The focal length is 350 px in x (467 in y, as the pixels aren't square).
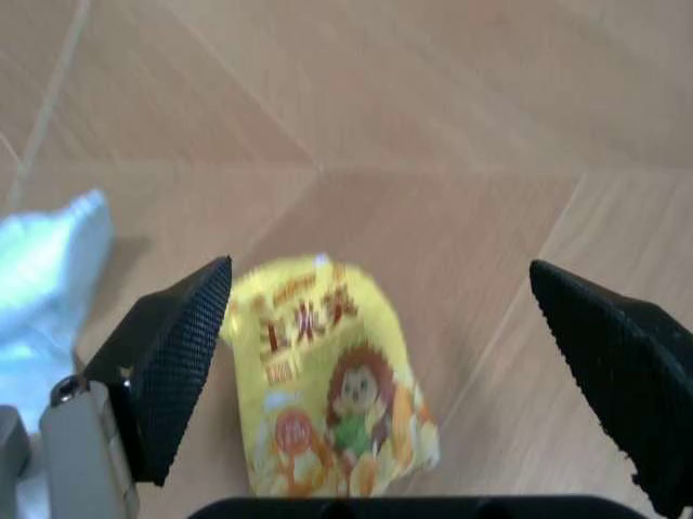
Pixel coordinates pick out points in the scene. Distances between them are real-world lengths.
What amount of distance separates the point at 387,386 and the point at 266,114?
17.7cm

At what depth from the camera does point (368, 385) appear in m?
0.194

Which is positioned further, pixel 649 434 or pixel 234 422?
pixel 234 422

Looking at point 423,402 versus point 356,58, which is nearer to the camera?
point 423,402

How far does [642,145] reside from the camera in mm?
284

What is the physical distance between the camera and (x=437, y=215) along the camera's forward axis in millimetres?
248

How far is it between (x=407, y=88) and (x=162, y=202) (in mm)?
199

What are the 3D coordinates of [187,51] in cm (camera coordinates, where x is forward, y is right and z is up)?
(28.7, -12.9, 13.0)

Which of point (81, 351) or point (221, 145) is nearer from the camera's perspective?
point (81, 351)

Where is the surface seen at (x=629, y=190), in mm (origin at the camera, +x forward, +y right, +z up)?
(267, 220, 40)

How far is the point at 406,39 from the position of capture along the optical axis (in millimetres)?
308

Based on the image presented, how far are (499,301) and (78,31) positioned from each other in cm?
36.5

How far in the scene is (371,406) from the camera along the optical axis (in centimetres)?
19.5

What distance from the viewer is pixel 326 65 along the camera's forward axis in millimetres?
291

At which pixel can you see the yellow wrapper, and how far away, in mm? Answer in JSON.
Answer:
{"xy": [330, 389], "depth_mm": 191}

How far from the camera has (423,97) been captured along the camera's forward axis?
0.286 meters

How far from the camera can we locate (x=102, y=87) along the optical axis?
0.268 meters

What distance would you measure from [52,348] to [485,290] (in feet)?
0.827
